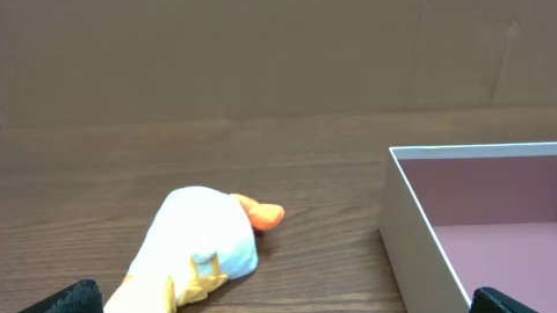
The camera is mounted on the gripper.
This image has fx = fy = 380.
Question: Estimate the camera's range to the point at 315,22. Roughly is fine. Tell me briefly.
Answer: The camera is 22 in from the point at 315,22.

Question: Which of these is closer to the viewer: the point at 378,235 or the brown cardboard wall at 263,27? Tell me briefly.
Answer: The closer one is the point at 378,235.

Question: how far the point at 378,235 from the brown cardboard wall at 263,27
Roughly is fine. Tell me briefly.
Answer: Straight line: 14 in.

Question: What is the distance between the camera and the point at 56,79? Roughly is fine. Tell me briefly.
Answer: Maybe 23 in.

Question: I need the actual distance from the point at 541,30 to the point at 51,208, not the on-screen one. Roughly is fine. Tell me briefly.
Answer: Roughly 28 in.

